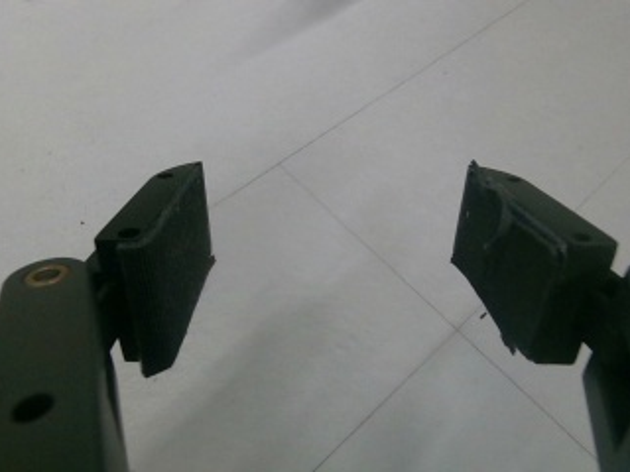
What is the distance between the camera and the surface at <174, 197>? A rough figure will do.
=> It's about 9 cm away.
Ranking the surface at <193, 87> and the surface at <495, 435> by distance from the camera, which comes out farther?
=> That's the surface at <193, 87>.
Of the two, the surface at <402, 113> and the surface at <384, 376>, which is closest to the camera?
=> The surface at <384, 376> is nearer the lens.
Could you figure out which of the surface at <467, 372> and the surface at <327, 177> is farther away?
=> I'd go with the surface at <327, 177>.
